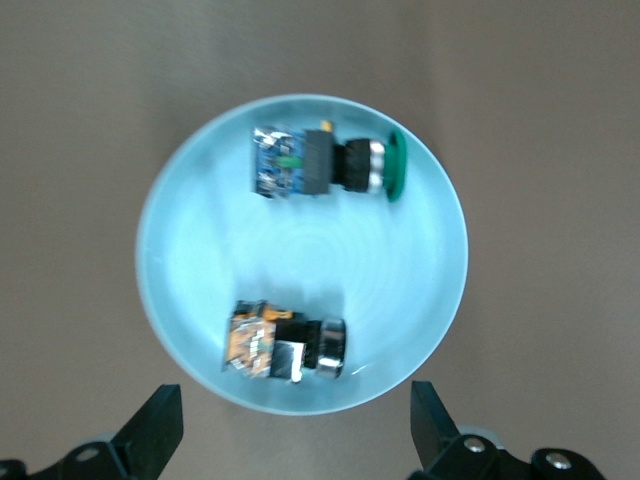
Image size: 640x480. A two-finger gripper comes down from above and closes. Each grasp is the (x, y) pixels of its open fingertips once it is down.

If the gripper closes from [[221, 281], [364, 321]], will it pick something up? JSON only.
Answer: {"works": false, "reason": "slips"}

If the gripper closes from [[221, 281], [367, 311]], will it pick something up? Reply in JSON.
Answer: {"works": false, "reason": "slips"}

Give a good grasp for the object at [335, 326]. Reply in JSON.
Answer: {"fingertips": [[295, 386], [298, 282]]}

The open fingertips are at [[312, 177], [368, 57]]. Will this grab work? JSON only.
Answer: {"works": false, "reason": "finger_hits_object"}

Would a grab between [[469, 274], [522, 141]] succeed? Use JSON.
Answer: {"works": false, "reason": "finger_hits_object"}

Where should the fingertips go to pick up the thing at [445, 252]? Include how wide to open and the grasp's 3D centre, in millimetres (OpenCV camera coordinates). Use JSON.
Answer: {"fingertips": [[293, 223], [339, 73]], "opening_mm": 85, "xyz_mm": [-4, -52, 215]}

